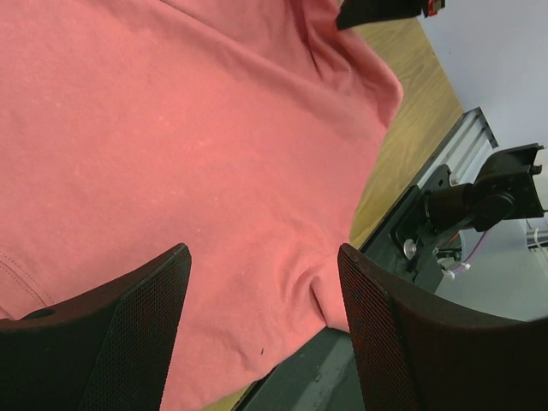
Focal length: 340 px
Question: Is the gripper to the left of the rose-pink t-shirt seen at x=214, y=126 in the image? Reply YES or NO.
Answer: NO

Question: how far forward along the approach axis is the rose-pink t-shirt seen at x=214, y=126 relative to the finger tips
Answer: I'd say 7.1in.

